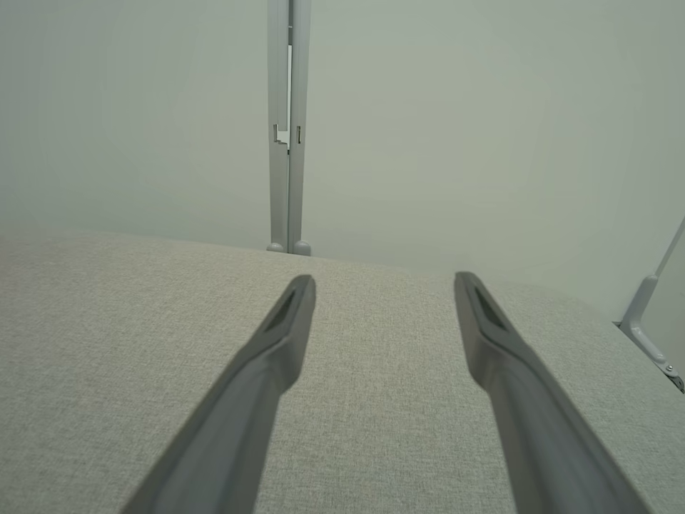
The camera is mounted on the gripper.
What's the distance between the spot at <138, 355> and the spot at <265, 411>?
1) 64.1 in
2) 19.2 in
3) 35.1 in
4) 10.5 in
4)
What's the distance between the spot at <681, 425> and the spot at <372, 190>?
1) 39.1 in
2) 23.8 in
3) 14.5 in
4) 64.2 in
2)
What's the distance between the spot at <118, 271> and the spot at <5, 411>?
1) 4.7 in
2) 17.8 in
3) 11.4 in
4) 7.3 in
4)
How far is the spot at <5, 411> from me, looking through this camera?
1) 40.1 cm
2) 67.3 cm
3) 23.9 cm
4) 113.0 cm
3)
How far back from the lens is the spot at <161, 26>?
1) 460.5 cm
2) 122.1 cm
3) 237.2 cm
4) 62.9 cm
4)
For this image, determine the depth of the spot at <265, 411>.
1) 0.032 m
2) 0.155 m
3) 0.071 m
3)
